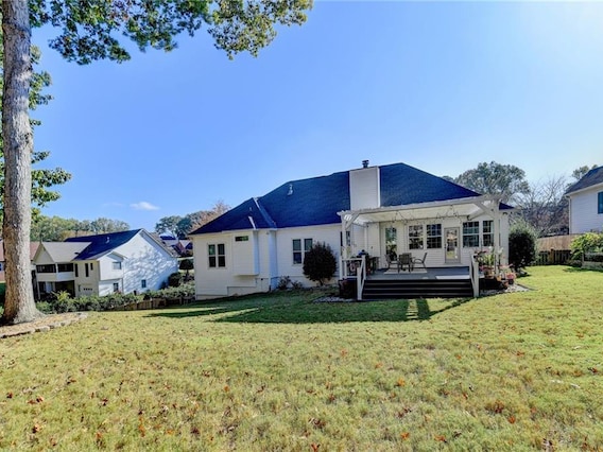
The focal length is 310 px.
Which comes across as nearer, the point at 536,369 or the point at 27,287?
the point at 536,369

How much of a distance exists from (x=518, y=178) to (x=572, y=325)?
40.7m

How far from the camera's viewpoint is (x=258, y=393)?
11.9 ft

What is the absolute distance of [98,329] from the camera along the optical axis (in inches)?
269

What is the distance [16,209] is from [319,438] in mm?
8452

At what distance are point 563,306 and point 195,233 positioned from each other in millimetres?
15965

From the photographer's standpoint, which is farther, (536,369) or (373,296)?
(373,296)

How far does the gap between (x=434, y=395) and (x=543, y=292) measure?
8340 millimetres

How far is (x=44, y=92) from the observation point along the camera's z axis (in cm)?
1395

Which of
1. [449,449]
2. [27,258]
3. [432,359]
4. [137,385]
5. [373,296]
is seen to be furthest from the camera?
[373,296]

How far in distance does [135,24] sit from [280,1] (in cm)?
488

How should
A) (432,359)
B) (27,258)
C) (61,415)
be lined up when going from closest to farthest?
(61,415) < (432,359) < (27,258)

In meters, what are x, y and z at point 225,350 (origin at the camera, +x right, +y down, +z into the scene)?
(-1.29, 2.12, 5.13)

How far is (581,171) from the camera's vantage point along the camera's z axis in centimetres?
3652

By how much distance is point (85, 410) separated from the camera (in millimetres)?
3220

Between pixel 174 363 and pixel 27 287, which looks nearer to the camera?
pixel 174 363

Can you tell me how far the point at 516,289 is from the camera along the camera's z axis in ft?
34.1

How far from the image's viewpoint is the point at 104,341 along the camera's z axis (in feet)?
18.9

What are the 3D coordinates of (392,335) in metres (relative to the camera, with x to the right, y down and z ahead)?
(1.70, 2.07, 5.81)

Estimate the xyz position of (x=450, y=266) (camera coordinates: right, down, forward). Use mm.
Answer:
(7168, 1984, 14996)

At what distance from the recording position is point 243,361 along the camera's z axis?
15.1 ft

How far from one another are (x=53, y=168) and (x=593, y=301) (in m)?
20.9

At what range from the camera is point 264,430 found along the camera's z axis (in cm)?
291
